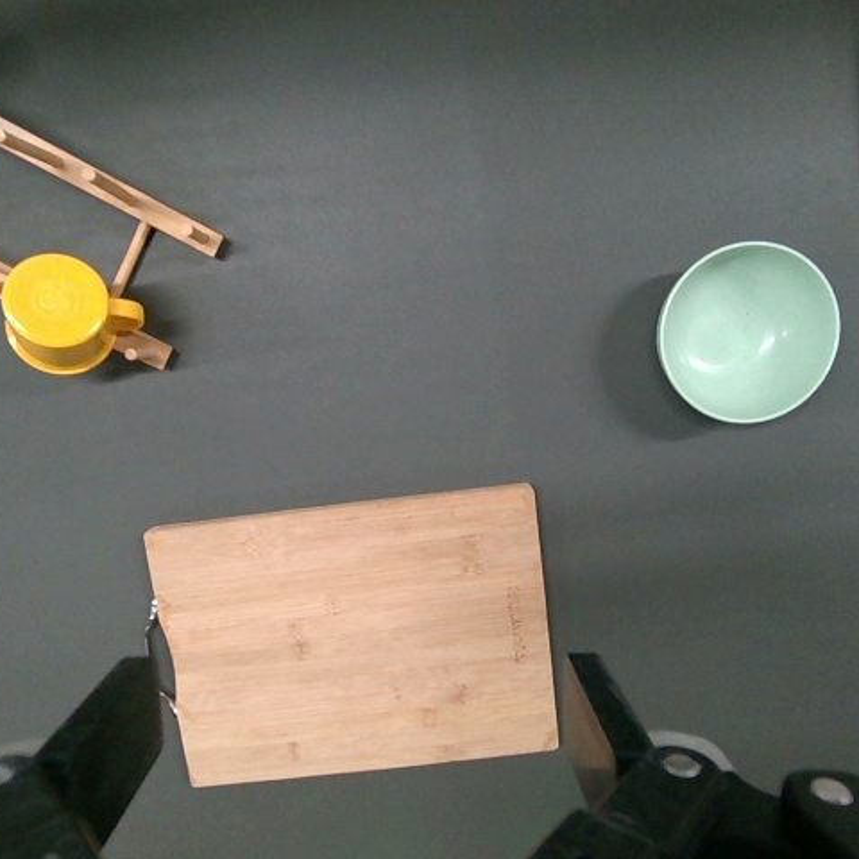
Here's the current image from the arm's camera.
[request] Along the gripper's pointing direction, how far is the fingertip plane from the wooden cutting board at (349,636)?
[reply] 419 millimeters
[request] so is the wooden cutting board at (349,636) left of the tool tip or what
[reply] yes
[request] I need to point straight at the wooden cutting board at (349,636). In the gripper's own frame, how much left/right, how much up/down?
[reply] 40 millimeters to the left; 146 millimeters down
